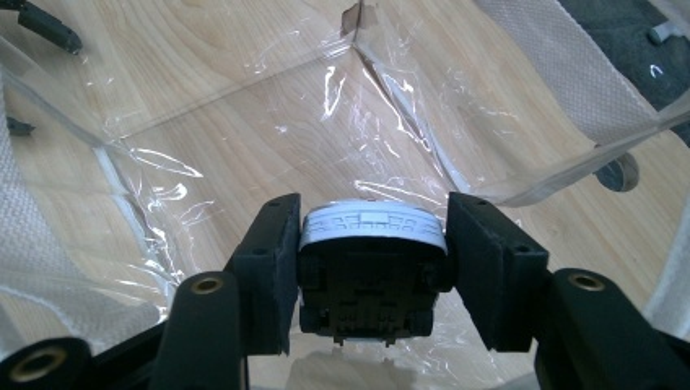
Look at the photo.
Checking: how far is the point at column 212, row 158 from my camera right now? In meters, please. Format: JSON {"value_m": 0.283}
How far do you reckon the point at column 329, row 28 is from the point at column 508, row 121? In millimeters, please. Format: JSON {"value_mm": 187}
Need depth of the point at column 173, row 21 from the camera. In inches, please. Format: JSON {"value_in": 12.5}
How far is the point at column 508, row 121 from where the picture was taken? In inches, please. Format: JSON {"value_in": 12.8}
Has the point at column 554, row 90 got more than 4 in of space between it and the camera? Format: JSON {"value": true}
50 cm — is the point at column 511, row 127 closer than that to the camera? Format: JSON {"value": true}
